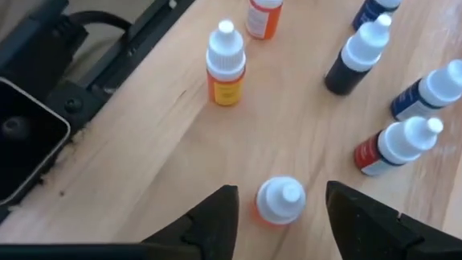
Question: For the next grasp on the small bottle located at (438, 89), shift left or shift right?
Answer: Right

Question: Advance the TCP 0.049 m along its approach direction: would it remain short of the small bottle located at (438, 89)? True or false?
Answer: False

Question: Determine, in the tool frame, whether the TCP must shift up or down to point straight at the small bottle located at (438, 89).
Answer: Up

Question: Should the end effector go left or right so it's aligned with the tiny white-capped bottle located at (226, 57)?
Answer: Left

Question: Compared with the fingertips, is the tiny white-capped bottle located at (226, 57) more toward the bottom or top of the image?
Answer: Top

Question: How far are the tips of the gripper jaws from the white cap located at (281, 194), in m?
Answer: 0.022 m

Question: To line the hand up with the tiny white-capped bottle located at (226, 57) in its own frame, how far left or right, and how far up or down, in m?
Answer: 0.024 m to the left and 0.052 m up

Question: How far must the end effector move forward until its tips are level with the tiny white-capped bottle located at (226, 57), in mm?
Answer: 19 mm

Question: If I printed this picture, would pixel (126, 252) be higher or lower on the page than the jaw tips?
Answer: Lower

